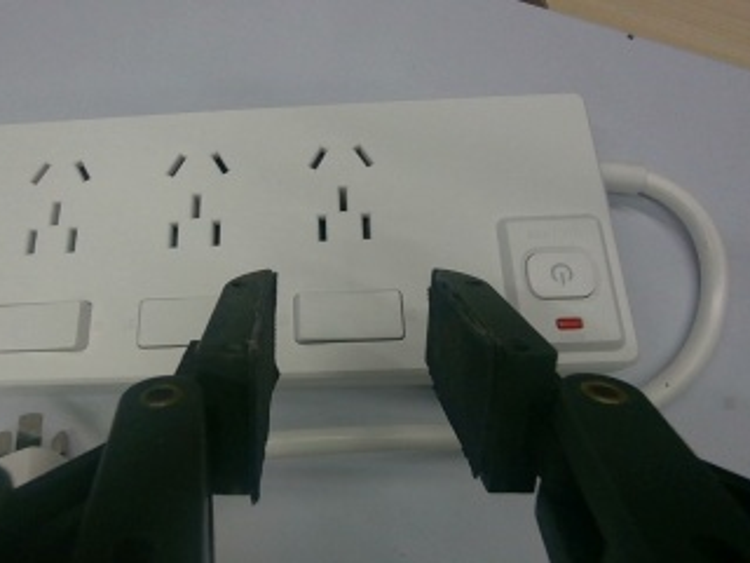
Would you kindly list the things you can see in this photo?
I can see a white power strip with its cable, part of a plug, and two dark gripper fingers over a pale surface.
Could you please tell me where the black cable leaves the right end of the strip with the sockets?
The cable is white, not black.
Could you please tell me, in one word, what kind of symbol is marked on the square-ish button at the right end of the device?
Power
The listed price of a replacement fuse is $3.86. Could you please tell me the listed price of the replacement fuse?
The listed price of the replacement fuse is $3.86.
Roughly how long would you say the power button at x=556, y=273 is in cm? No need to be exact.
2
